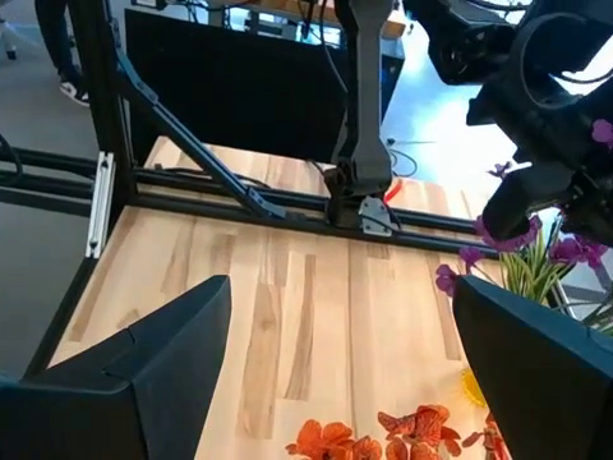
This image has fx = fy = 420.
Okay, point 570,406 versus point 206,127: which one's closer to the camera?
=> Point 570,406.
What distance separates point 556,339 from the camera?
=> 0.2 ft.
I'd like the distance from the camera to point 185,33.
=> 4.9 ft.
